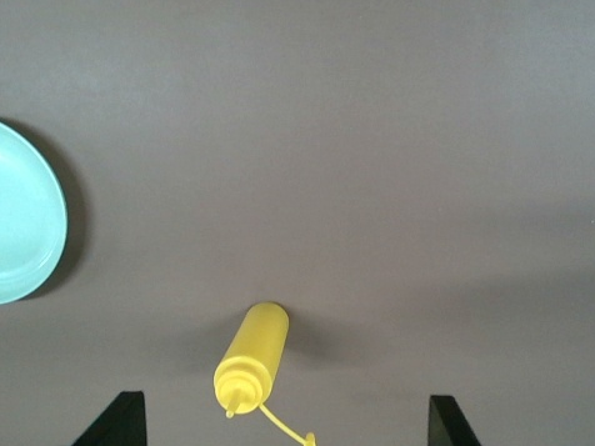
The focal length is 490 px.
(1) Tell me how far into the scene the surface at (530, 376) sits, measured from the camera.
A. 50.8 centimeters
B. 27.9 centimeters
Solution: A
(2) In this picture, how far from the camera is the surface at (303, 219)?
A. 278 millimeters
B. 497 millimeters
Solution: B
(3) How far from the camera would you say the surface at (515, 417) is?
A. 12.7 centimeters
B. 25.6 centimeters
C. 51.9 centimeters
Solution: C
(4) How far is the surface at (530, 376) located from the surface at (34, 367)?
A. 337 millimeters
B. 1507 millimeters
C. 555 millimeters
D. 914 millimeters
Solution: C
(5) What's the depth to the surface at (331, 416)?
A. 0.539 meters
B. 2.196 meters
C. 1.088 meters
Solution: A
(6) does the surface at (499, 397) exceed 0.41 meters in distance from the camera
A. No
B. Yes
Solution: B
